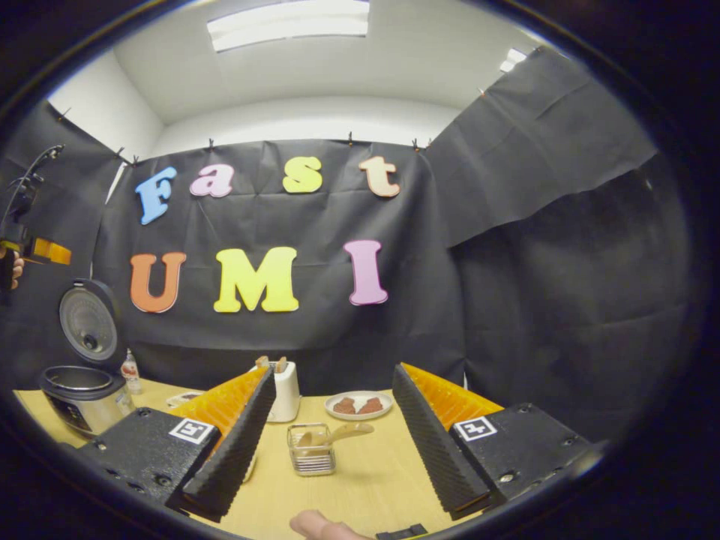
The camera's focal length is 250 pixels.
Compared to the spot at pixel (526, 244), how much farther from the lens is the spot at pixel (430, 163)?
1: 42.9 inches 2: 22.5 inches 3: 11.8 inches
2
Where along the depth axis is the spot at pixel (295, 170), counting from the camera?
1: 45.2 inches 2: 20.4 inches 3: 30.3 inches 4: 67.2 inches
1
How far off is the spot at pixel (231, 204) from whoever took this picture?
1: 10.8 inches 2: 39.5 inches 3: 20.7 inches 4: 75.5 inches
2
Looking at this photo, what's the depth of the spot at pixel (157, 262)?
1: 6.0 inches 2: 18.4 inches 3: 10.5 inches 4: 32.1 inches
4
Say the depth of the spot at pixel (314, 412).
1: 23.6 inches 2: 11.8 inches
1
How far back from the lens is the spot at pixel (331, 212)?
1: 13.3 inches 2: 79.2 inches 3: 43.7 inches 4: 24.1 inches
3
